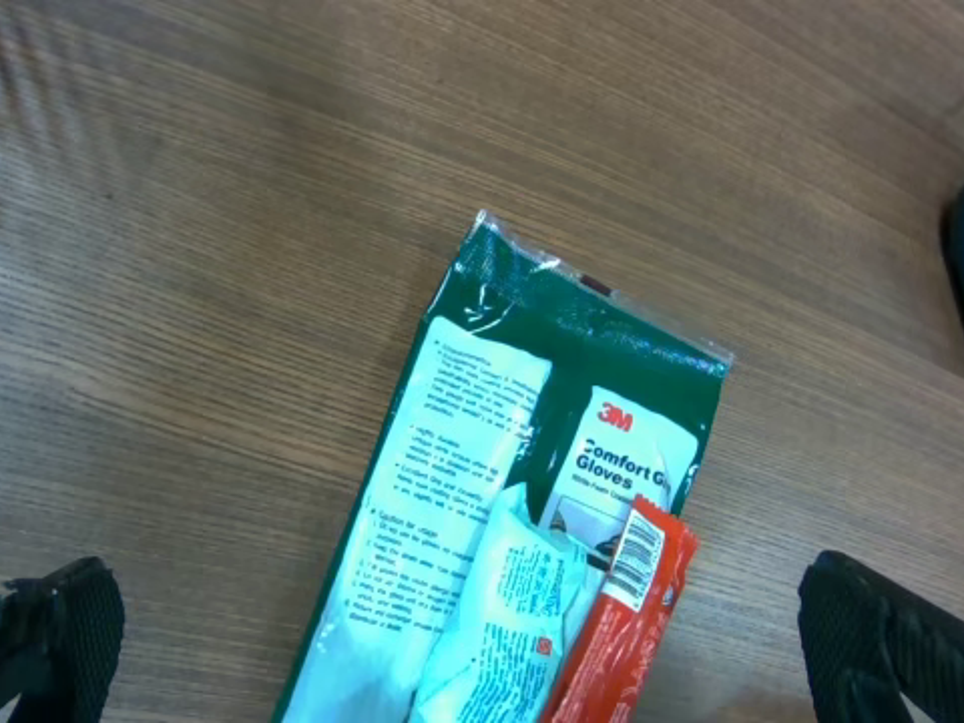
The z-distance from the camera to the packet at column 601, row 683 is 23 centimetres.
Lining up the fingers on the packet at column 601, row 683 means moving them 5 centimetres to the right and 13 centimetres down.
